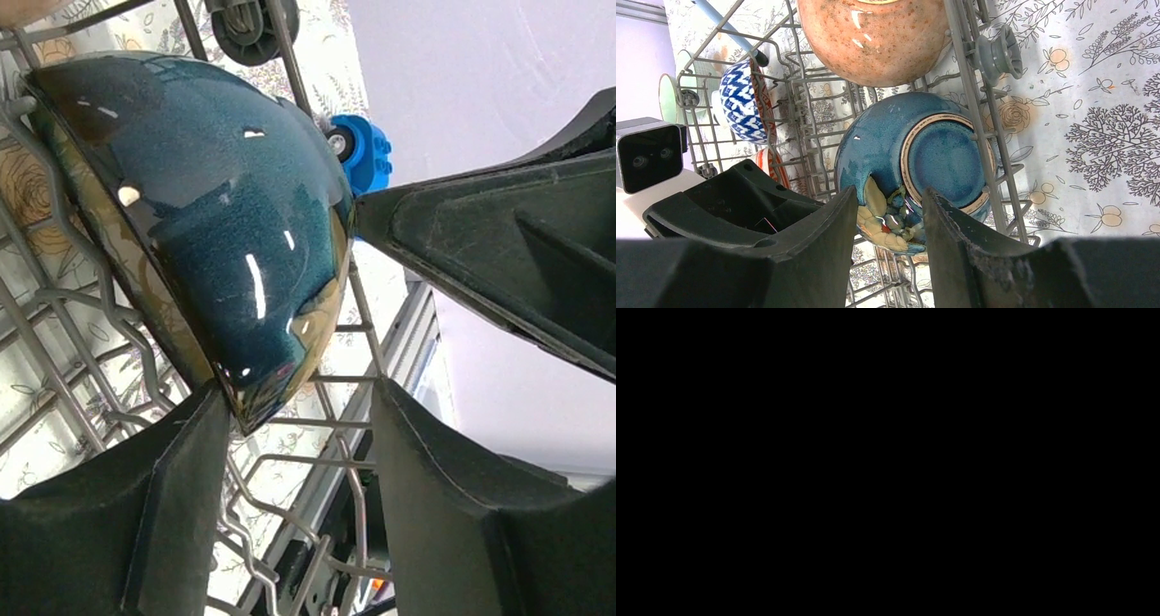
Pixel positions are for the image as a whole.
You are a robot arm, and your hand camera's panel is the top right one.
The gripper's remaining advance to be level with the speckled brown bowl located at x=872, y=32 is 9 centimeters.
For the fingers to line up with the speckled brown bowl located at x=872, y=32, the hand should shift 1 centimeter left.
